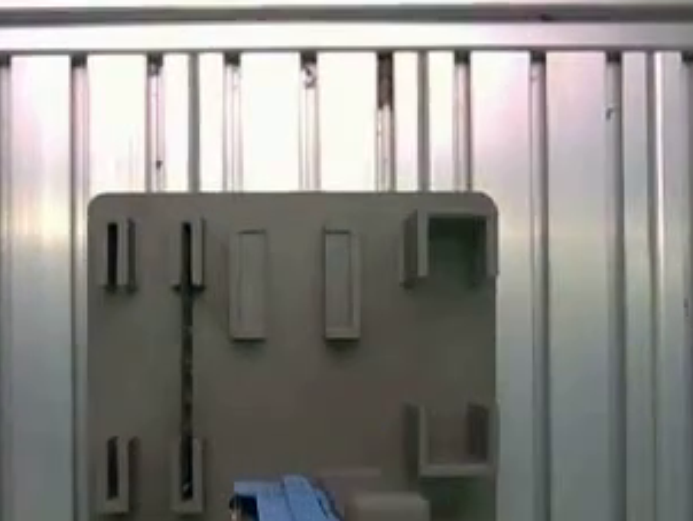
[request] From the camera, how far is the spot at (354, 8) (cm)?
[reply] 49.3 centimetres
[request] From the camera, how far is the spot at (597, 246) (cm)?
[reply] 49.2 centimetres
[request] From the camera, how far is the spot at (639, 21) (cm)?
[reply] 51.1 centimetres
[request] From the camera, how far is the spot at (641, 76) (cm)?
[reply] 50.4 centimetres
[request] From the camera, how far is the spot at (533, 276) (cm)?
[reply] 48.6 centimetres
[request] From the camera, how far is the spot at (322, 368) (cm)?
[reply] 46.0 centimetres
